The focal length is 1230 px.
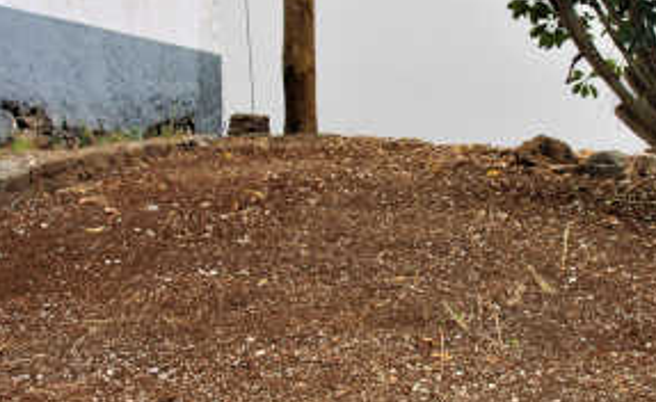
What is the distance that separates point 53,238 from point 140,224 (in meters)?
0.36

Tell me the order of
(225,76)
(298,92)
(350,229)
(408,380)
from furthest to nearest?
1. (225,76)
2. (298,92)
3. (350,229)
4. (408,380)

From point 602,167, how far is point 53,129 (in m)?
3.05

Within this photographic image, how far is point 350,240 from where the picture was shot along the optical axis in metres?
4.77

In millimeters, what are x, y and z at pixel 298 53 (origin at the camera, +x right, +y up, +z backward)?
(-199, 1006, -8503)

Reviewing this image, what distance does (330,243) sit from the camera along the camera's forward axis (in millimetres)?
4752

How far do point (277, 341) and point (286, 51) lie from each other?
16.5ft

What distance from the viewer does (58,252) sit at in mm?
4743

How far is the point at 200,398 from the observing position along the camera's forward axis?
10.9 feet

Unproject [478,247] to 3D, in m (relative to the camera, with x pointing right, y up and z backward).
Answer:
(0.57, -0.18, -4.66)

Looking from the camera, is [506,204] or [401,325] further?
[506,204]

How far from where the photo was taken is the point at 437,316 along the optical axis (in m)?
3.92

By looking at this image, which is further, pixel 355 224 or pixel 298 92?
pixel 298 92

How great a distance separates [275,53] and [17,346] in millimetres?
8195

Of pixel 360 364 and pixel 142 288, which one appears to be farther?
pixel 142 288

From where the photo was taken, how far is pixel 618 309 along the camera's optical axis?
4011mm

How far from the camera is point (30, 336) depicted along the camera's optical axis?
384cm

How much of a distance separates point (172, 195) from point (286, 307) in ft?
5.36

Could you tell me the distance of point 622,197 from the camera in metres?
5.67

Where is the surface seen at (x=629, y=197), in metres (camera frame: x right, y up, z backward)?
(1.40, 0.02, -5.67)

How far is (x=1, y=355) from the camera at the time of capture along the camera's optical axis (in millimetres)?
3682

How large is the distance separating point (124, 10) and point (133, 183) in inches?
94.6

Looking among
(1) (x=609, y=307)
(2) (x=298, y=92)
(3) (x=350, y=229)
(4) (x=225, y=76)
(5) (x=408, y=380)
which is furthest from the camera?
(4) (x=225, y=76)
